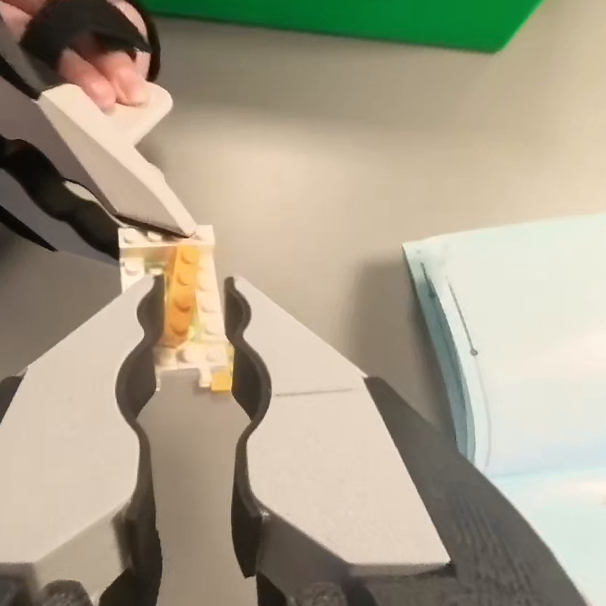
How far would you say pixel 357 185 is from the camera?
29.7 cm

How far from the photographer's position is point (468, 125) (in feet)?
1.033

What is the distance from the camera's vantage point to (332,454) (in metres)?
0.081

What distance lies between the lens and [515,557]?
7.0cm

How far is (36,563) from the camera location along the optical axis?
5.6cm

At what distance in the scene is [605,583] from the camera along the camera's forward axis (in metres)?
0.249

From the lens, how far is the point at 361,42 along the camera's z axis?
1.066 ft

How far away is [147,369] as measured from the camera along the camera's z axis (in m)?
0.103

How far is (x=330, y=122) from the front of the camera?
1.006ft
